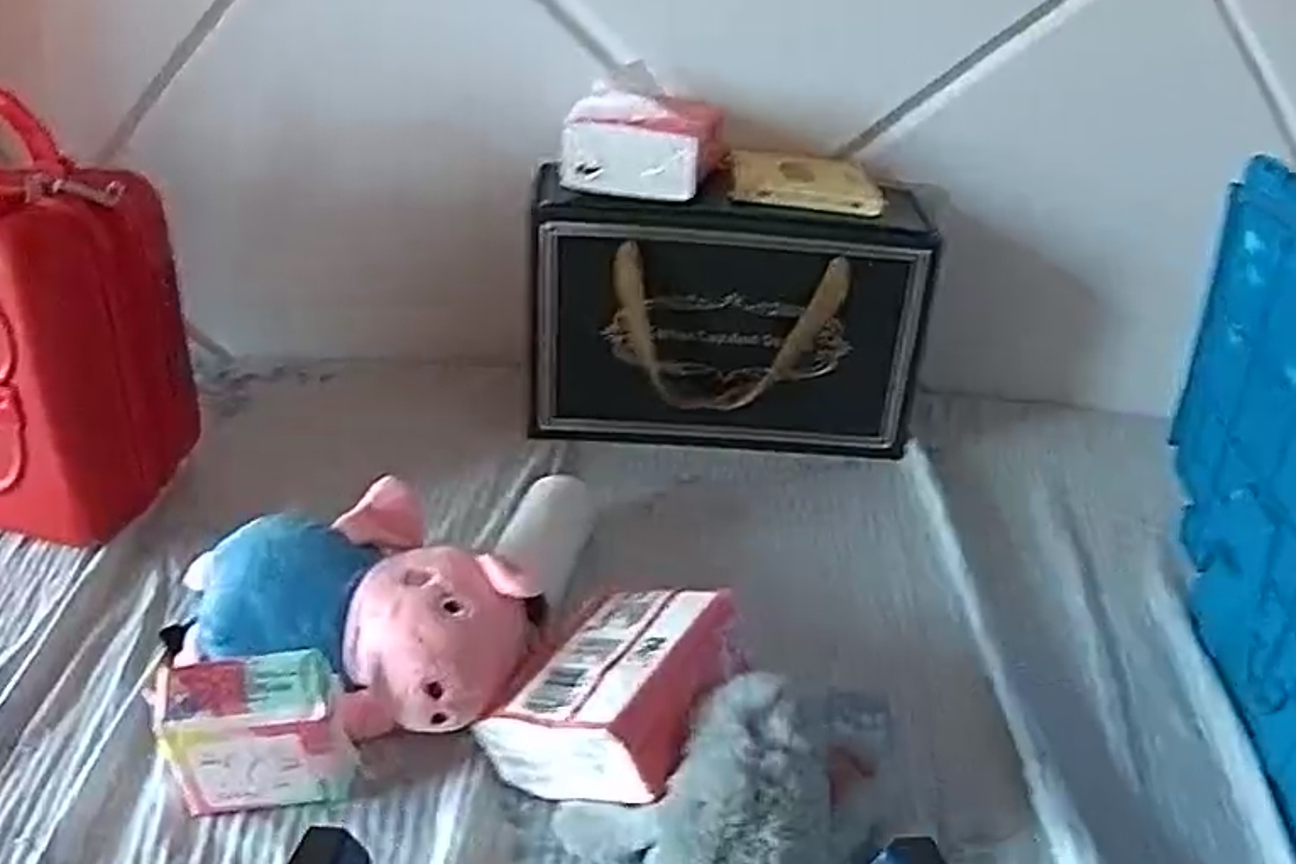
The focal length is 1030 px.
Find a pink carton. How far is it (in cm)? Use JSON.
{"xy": [606, 695], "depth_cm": 47.0}
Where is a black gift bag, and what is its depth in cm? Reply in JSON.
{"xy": [733, 323], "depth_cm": 70.4}
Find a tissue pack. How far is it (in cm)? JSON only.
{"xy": [640, 141], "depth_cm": 63.3}
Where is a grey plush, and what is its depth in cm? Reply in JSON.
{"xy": [733, 809], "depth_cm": 42.4}
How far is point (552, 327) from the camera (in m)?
0.715
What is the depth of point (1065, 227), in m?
0.765
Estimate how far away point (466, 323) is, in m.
0.854
